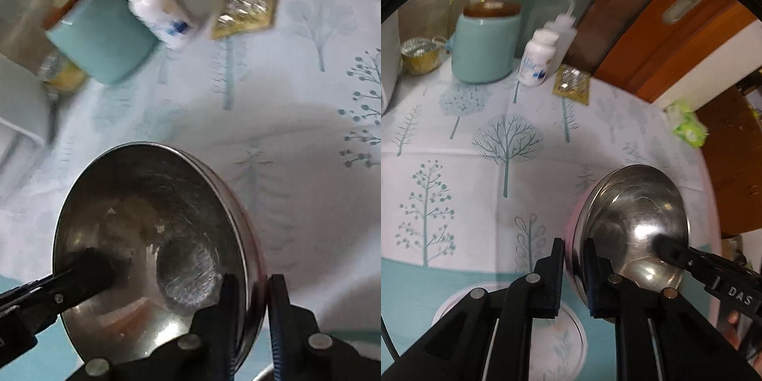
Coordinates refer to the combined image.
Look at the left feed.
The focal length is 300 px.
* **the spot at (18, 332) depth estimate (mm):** 105
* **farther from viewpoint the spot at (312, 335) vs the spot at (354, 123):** spot at (354, 123)
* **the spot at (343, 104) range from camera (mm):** 206
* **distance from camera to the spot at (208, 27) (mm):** 327
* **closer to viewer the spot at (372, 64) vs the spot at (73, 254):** spot at (73, 254)
